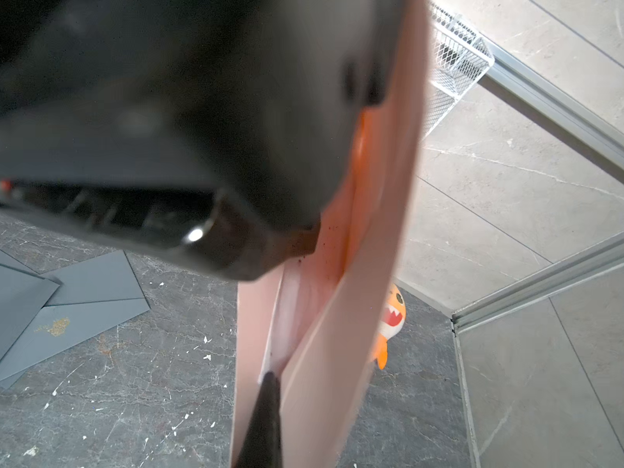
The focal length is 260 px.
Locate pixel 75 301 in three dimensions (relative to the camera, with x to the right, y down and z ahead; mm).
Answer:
(-330, 88, 331)

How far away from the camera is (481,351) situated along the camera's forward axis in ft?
2.270

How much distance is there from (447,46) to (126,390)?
0.613 metres

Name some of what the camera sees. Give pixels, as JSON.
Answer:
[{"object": "letter paper", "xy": [300, 307]}]

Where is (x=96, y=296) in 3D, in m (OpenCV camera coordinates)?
(-0.312, 0.085, 0.347)

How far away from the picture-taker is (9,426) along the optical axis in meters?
0.246

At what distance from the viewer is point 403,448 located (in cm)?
46.1

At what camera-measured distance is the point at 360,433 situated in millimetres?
437

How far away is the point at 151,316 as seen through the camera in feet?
1.222

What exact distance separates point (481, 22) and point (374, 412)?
583 mm

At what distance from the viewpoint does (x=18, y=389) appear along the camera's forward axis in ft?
0.863

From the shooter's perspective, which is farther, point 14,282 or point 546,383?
point 546,383

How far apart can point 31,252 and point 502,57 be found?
2.400 feet

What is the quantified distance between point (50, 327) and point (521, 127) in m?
0.747

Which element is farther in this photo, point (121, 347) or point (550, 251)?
point (550, 251)

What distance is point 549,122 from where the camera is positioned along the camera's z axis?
0.456 metres

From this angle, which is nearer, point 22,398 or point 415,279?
point 22,398

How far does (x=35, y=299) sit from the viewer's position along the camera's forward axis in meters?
0.306
